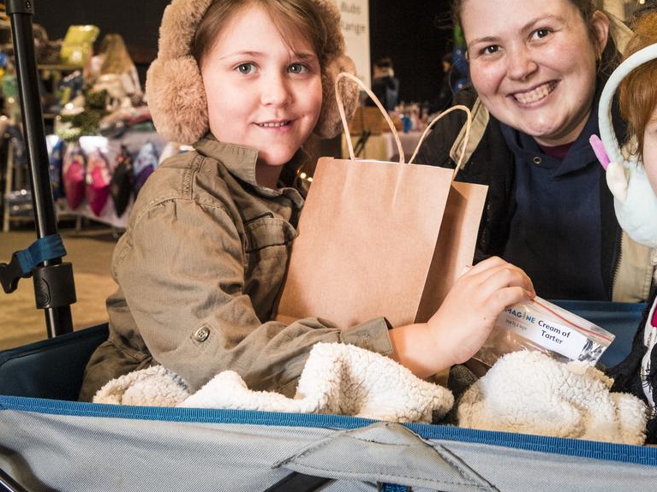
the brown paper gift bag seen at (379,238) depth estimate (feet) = 4.0
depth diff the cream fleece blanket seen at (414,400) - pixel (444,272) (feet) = -0.7
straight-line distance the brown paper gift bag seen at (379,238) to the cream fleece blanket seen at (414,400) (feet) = 0.8
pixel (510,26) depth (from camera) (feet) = 5.3
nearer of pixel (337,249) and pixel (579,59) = pixel (337,249)
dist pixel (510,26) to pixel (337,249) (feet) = 1.8
